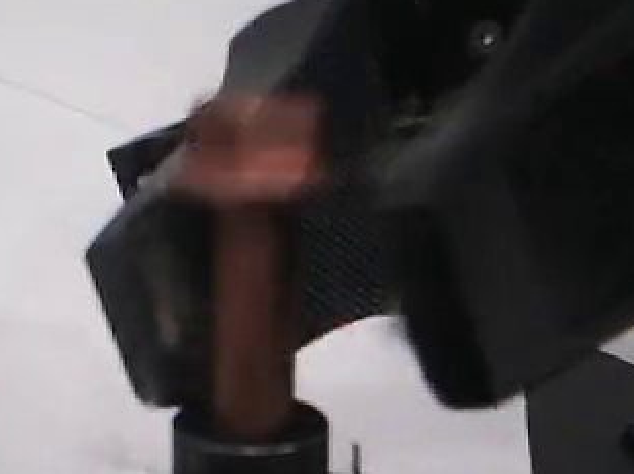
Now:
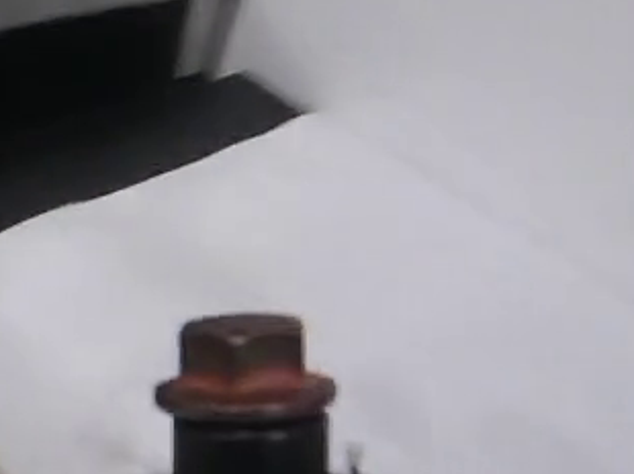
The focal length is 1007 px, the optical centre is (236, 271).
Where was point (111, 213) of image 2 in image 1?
out of view
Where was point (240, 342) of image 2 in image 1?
moved
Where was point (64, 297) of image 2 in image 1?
out of view
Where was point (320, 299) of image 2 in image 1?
out of view
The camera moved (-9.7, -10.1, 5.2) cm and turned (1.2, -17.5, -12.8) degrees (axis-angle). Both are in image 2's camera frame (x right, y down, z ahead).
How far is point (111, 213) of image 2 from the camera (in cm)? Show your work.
Same point in image 1: out of view, so can't triangulate
Estimated depth: about 57.4 cm
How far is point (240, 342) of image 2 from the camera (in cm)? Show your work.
Same point in image 1: it moved, so can't triangulate
Estimated depth: about 10.7 cm
